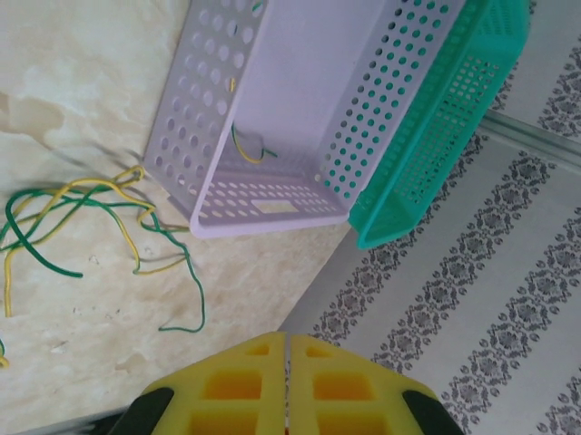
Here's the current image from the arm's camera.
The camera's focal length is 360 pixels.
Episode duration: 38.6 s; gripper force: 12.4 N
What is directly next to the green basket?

A light purple basket

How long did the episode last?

38.6 s

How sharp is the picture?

It is a little soft and grainy, but the main objects are still clear.

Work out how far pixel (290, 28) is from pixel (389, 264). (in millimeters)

553

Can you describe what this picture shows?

A yellow gripper is near a light purple basket and a green basket, with green and yellow wires lying on a marbled surface beside them.

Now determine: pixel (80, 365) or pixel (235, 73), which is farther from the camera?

pixel (80, 365)

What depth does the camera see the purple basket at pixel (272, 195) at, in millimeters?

368

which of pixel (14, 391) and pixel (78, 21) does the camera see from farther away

pixel (14, 391)

